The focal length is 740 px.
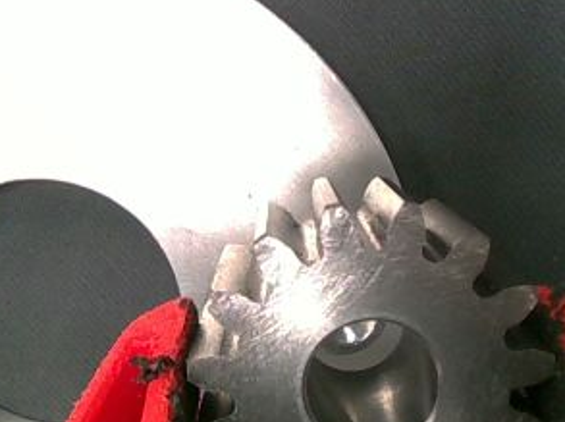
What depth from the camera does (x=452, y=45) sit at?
13.4cm

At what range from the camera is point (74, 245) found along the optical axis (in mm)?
144

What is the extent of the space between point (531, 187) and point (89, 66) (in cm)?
8.5

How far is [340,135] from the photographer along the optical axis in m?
0.13

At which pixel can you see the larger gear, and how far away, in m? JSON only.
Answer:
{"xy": [272, 328], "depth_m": 0.083}

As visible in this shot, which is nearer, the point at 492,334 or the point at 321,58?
the point at 492,334

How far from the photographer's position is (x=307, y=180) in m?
0.13

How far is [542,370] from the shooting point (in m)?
0.08

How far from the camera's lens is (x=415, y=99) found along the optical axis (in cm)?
13.6

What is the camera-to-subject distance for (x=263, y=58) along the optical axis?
5.09 inches

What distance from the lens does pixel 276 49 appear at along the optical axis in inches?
5.08

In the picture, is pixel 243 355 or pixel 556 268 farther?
pixel 556 268

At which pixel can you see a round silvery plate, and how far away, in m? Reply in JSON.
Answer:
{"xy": [157, 97], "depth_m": 0.131}

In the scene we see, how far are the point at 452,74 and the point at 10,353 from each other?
0.330 feet

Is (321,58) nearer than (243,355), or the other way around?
(243,355)

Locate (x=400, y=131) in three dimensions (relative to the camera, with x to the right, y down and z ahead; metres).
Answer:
(0.022, -0.015, 0.137)

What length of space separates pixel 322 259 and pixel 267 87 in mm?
56

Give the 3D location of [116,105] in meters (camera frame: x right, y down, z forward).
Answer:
(-0.029, -0.019, 0.131)
